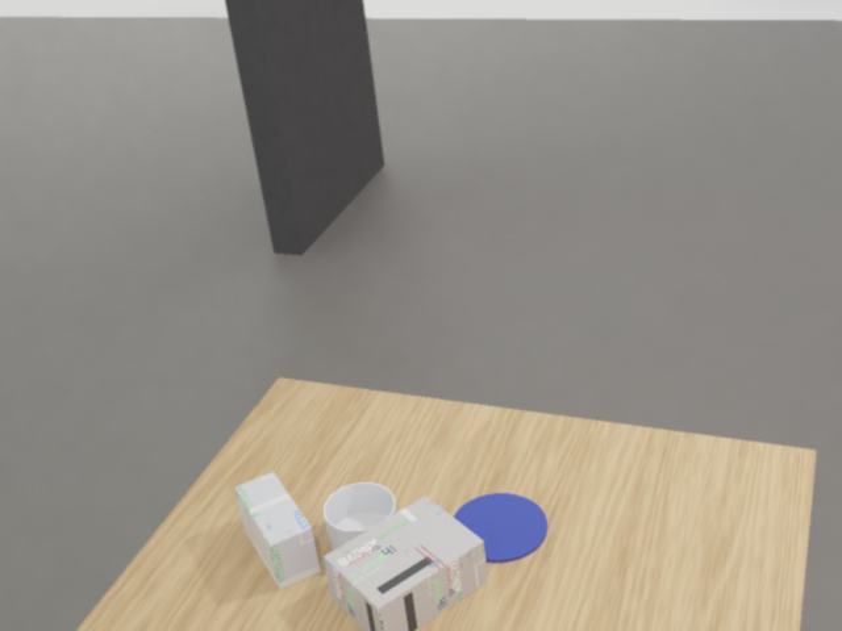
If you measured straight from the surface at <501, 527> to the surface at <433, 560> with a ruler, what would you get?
110 millimeters
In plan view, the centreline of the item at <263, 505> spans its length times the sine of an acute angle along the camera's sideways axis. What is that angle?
25°
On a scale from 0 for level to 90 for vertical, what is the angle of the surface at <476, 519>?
0°
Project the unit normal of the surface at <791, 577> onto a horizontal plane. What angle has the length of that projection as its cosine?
90°
